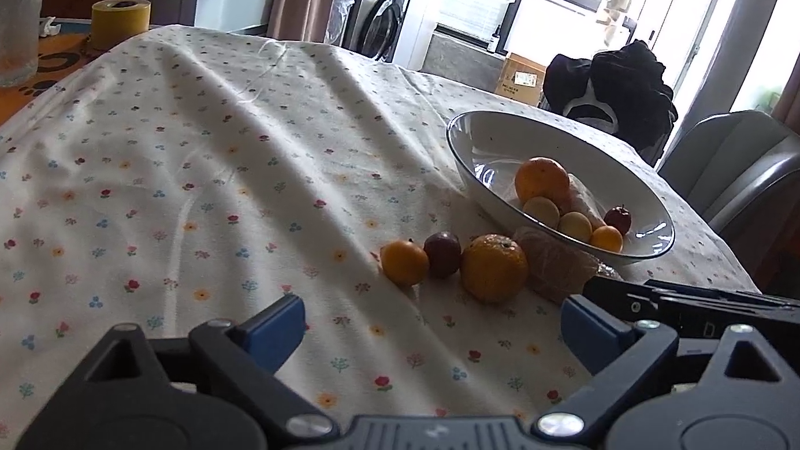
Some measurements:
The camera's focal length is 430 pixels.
compared to the white bowl at (490, 144), is the small orange at (493, 261) closer to or farther from the camera? closer
Would the small orange at (493, 261) be narrow enough for fingers opened to 2.7 inches? True or false? true
To get to the white bowl at (490, 144), what vertical direction in the photo does the small orange at (493, 261) need to move in? up
